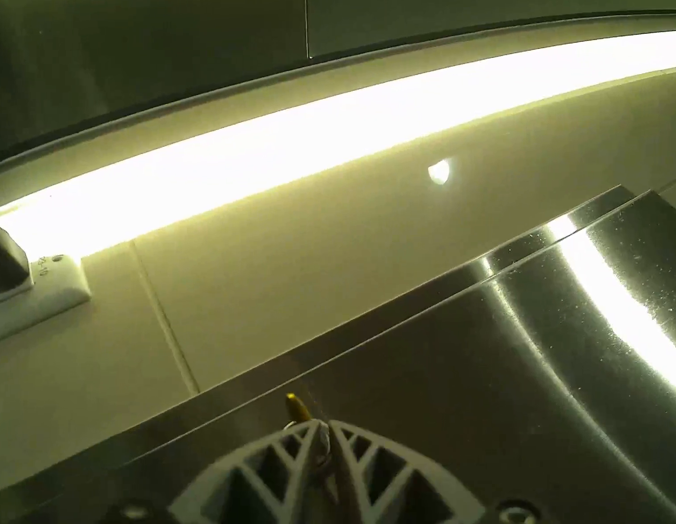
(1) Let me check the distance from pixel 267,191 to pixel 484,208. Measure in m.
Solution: About 0.141 metres, straight-line.
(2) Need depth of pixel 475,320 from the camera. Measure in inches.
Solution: 8.3 inches from the camera.
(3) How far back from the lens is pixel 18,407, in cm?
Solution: The camera is 17.6 centimetres from pixel 18,407.
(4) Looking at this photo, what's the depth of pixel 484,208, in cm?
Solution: About 27.8 centimetres from the camera.
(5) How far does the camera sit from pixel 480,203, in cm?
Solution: Looks like 28.1 centimetres.
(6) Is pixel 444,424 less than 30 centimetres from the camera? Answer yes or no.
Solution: Yes
